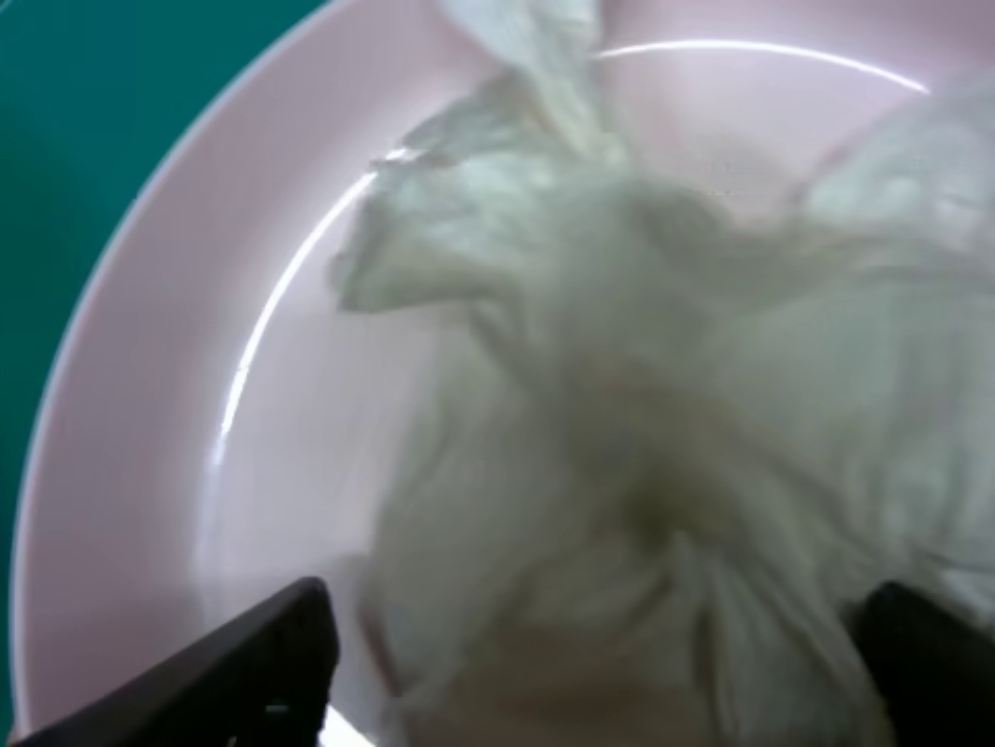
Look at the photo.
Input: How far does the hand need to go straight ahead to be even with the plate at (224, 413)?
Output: 0.020 m
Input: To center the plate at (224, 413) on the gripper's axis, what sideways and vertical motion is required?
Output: 0.058 m left; 0.022 m up
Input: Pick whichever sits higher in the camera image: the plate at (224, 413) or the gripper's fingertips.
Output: the plate at (224, 413)
